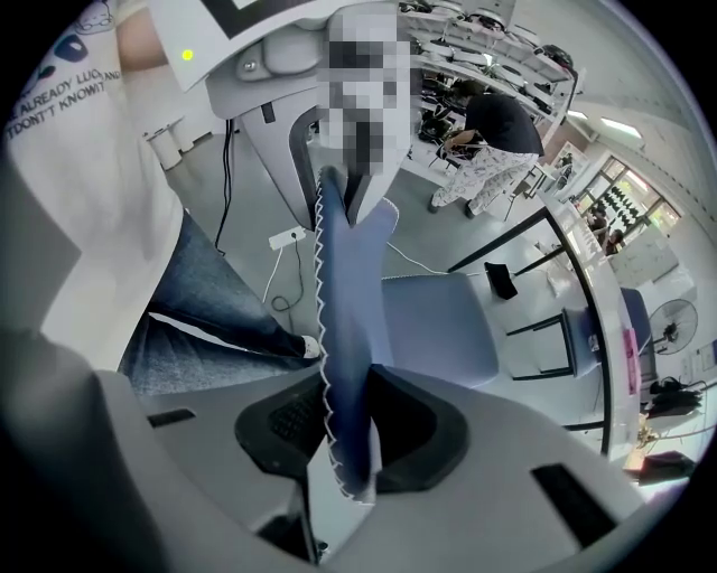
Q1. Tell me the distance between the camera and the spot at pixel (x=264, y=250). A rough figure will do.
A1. 1.1 m

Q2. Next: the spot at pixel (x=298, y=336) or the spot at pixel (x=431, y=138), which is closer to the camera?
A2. the spot at pixel (x=298, y=336)

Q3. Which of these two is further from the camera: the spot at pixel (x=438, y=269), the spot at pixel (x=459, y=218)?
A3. the spot at pixel (x=459, y=218)

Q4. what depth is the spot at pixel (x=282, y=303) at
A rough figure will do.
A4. 1.0 m

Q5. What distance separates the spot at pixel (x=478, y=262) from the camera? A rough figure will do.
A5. 1.3 m

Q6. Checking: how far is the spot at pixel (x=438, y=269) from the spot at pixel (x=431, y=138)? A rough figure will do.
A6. 1.5 m

